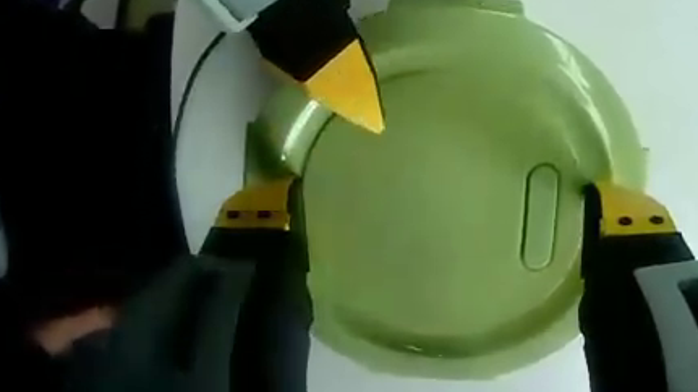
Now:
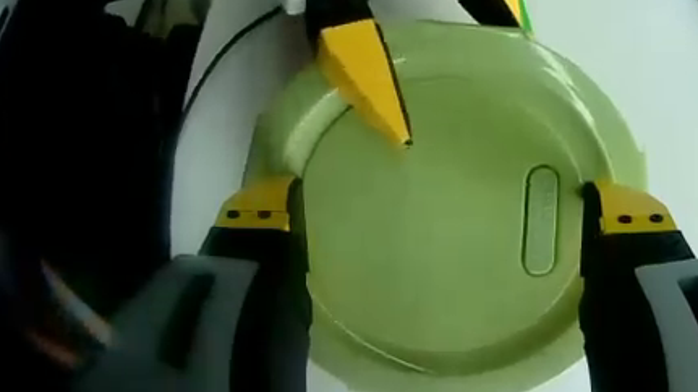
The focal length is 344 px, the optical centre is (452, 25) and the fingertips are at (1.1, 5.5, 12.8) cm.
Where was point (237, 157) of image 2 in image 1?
[238, 154]
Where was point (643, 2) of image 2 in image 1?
out of view
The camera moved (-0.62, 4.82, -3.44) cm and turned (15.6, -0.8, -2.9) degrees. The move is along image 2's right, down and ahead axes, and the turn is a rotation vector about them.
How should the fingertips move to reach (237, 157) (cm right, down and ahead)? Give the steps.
Match in image 1: (238, 154)
Lens distortion: too large to triangulate
Depth by eye ~ 18.2 cm
Right of the camera ~ -14.2 cm
Down from the camera ~ 8.7 cm
From the fingertips = (right, down, depth) - fingertips = (-14.2, 8.7, 18.2) - (1.1, 5.5, 12.8) = (-15.3, 3.2, 5.4) cm
Between the fingers? no
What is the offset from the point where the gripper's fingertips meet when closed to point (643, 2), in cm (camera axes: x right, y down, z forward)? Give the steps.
Match in image 1: out of view, so can't triangulate
Depth by eye ~ 25.9 cm
Right of the camera ~ 16.2 cm
Down from the camera ~ -2.0 cm
From the fingertips = (right, down, depth) - fingertips = (16.2, -2.0, 25.9) - (1.1, 5.5, 12.8) = (15.1, -7.5, 13.1) cm
Between the fingers? no
